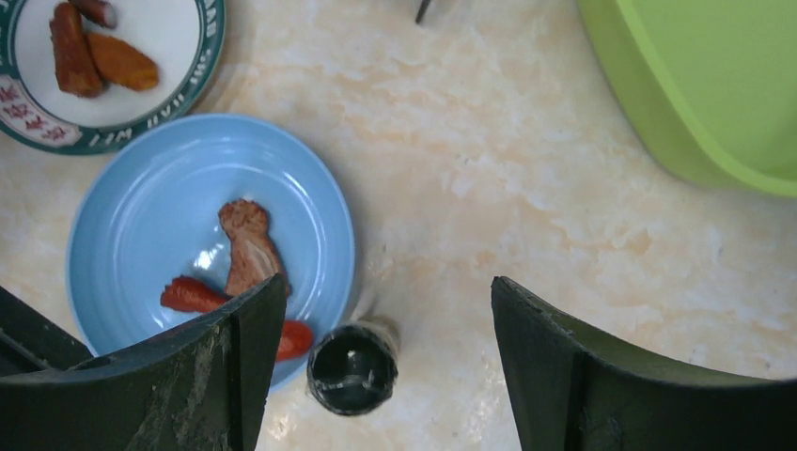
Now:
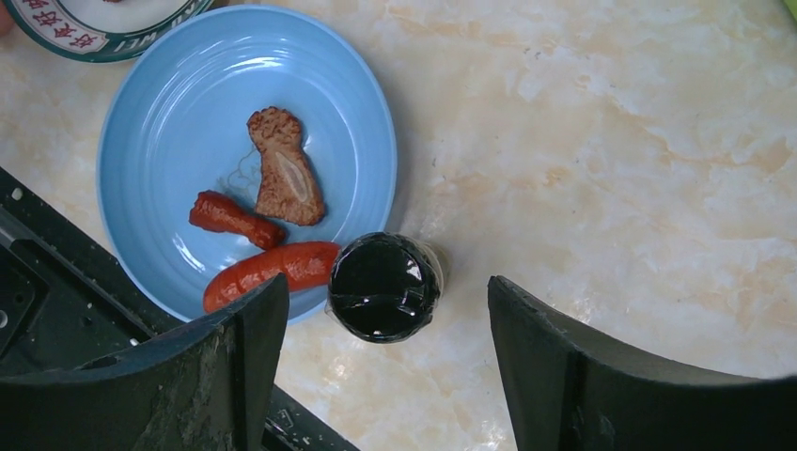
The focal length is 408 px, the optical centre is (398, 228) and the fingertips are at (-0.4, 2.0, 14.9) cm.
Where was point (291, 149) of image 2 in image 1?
[259, 237]
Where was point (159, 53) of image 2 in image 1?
[137, 149]
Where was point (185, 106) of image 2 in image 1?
[159, 196]
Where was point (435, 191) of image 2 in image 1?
[386, 272]
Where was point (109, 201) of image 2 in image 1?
[77, 286]
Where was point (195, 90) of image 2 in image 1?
[169, 182]
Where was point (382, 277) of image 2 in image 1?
[351, 362]
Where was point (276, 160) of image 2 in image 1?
[245, 246]
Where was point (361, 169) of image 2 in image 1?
[323, 254]
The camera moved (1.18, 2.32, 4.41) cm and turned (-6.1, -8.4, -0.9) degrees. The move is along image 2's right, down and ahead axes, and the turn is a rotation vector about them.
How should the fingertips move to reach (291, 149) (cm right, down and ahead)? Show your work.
Match in image 1: (259, 237)
Lens distortion: small
Without the rotation = (259, 237) rotated by (6.1, 8.4, 0.9) degrees = (323, 192)
Disparity in y = 192 - 149 = 43 px
Pixels from centre = 192 - 228 = -36 px
Depth = (focal length * move down - pixels from centre * move ahead) / disparity = (408 * 2.32 - (-36) * 4.41) / 43 = (946.56 - (-158.76)) / 43 = 1105.32 / 43 = 25.7 cm
Right of the camera = (x - centre x) * depth / focal length = (291 - 398) * 25.7 / 408 = -6.7 cm
Down from the camera = (y - centre y) * depth / focal length = (149 - 228) * 25.7 / 408 = -5.0 cm
From the fingertips = (right, down, depth) - fingertips = (-6.7, -5.0, 25.7) - (-0.4, 2.0, 14.9) = (-6.3, -7.0, 10.8) cm
Between the fingers? no
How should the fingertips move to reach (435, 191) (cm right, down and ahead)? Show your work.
Match in image 1: (386, 272)
Lens distortion: small
Without the rotation = (386, 272) rotated by (6.1, 8.4, 0.9) degrees = (446, 229)
Disparity in y = 229 - 191 = 38 px
Pixels from centre = 229 - 228 = 1 px
Depth = (focal length * move down - pixels from centre * move ahead) / disparity = (408 * 2.32 - 1 * 4.41) / 38 = (946.56 - 4.41) / 38 = 942.15 / 38 = 24.8 cm
Right of the camera = (x - centre x) * depth / focal length = (435 - 398) * 24.8 / 408 = 2.2 cm
Down from the camera = (y - centre y) * depth / focal length = (191 - 228) * 24.8 / 408 = -2.2 cm
From the fingertips = (right, down, depth) - fingertips = (2.2, -2.2, 24.8) - (-0.4, 2.0, 14.9) = (2.6, -4.2, 9.9) cm
Between the fingers? no
